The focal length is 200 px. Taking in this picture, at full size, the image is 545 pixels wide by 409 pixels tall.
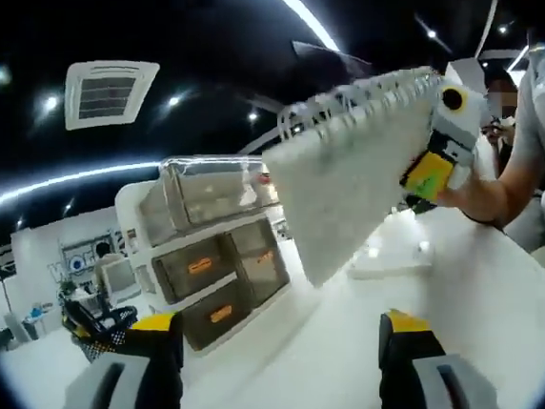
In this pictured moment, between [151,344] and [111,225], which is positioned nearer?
[151,344]

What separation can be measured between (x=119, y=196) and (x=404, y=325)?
1.229 ft

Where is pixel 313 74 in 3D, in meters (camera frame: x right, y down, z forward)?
(0.170, -0.563, 0.723)

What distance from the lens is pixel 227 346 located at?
0.21 meters

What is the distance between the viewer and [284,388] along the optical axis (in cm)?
11.4

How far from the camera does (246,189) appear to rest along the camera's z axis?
195mm

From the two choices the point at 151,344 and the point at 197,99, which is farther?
the point at 197,99

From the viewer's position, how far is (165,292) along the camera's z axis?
0.20m

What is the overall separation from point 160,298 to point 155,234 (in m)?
0.08

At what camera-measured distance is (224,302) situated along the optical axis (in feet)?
0.81

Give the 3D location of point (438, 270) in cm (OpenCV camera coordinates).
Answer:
(21.8, 8.2, 18.6)

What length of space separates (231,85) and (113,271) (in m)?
2.96

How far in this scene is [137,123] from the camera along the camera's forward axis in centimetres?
244.8

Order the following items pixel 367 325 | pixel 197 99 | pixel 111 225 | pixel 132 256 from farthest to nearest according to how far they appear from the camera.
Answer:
pixel 111 225 > pixel 197 99 > pixel 132 256 > pixel 367 325

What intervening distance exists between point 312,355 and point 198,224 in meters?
0.16

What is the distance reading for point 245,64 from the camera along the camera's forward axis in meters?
2.34

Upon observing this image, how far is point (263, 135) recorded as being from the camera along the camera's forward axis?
4878mm

